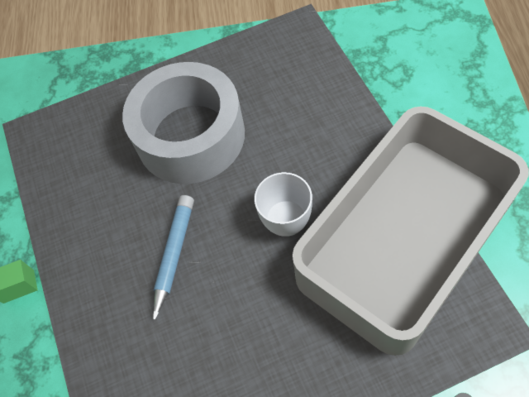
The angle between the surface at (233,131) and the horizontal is 89 degrees.
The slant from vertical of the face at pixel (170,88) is 0 degrees.
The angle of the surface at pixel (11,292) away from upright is 0 degrees.
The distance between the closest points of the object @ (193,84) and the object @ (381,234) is 12cm.
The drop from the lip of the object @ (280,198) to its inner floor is 4cm.
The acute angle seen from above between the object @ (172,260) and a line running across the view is 80 degrees.
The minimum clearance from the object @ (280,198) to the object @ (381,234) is 1cm.
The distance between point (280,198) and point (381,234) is 10cm.
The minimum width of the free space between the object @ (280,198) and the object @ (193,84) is 6cm.
